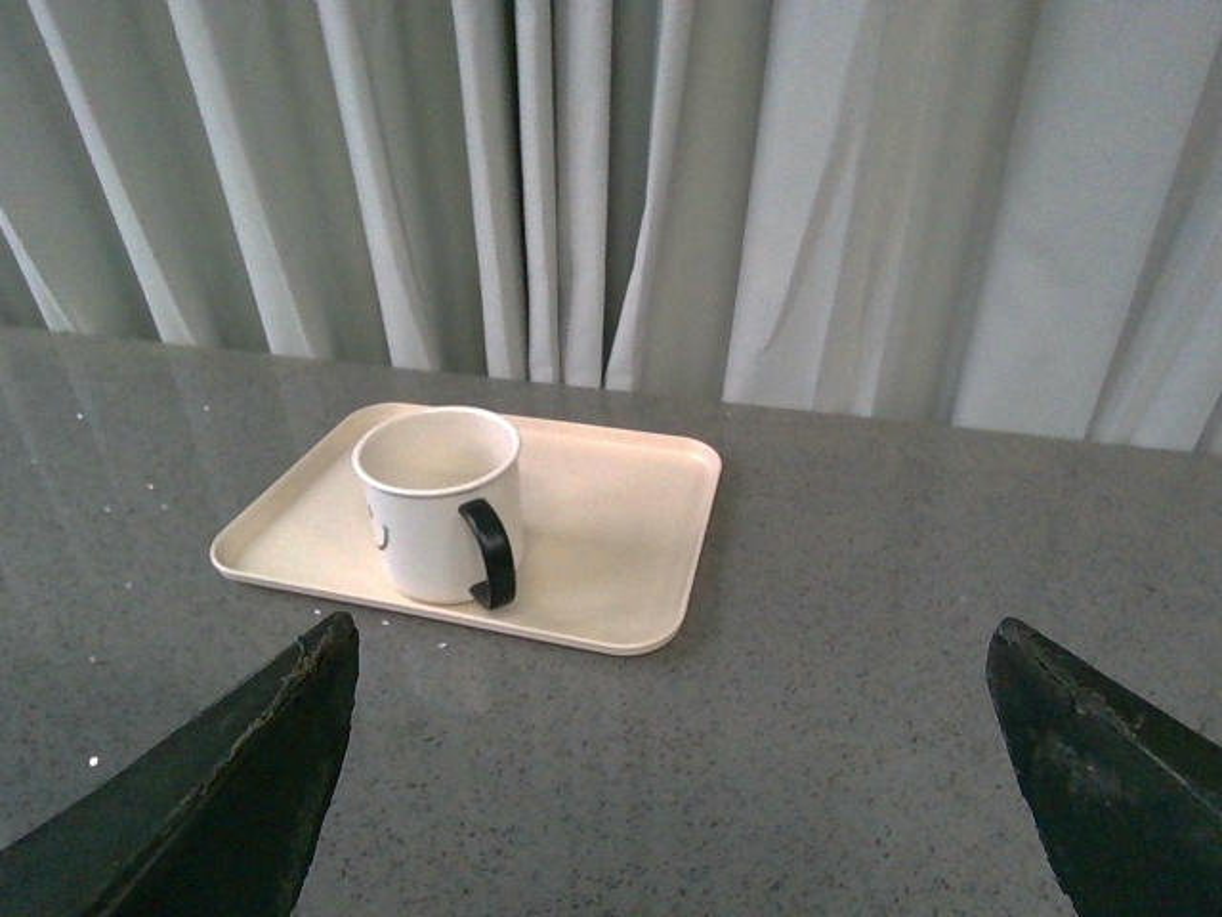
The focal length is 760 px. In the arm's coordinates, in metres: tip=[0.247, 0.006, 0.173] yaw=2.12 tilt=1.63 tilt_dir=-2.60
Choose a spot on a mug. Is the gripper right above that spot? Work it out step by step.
Mug: at (440, 467)
Spot straight below the gripper: below the picture
Error right in the picture ~ -0.118 m
Error up in the picture ~ 0.344 m
Picture right, in the arm's axes = (cos(yaw), sin(yaw)) = (cos(2.12), sin(2.12)) = (-0.522, 0.853)
Picture up, in the arm's axes = (-sin(yaw), cos(yaw)) = (-0.853, -0.522)
Move = error right * picture right + error up * picture up = -0.118 * (-0.522, 0.853) + 0.344 * (-0.853, -0.522) = (-0.232, -0.280) m
New position = tip + move = (0.247, 0.006) + (-0.232, -0.280) = (0.015, -0.274) m
Length of the move = sqrt((-0.232)**2 + (-0.280)**2) = 0.364 m
Lined up (within 0.02 m)? 0.364 >= 0.02, so no
